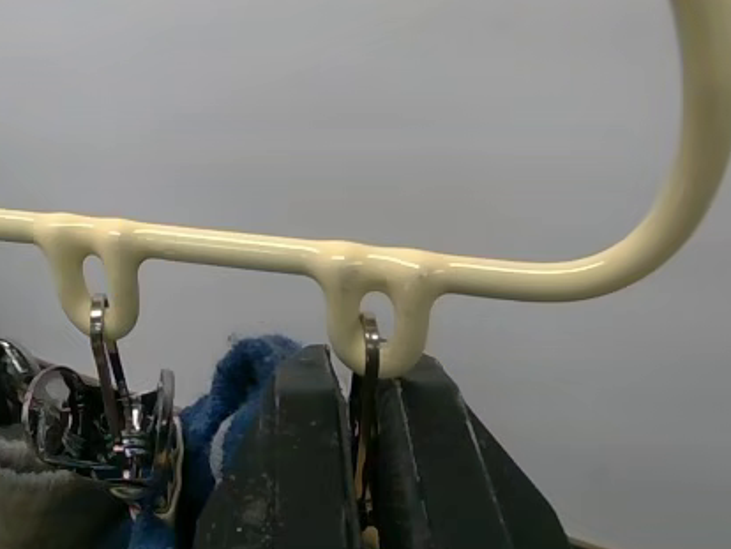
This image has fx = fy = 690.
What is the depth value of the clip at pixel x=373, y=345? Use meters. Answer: 0.086 meters
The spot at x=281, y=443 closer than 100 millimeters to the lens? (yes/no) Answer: yes
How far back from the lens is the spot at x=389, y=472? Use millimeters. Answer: 76 millimeters
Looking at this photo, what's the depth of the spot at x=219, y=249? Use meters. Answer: 0.088 meters
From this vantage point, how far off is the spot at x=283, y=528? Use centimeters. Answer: 6.3 centimeters
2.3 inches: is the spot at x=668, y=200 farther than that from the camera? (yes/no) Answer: yes
